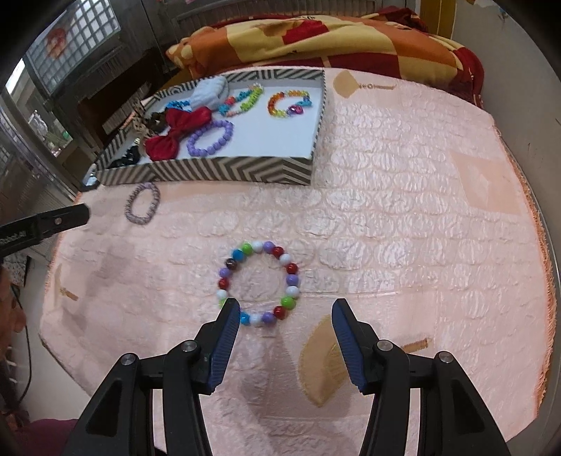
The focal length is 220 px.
Find the pink quilted bed cover. Give the pixel, then the depth in cm.
=> (403, 217), 17.5 centimetres
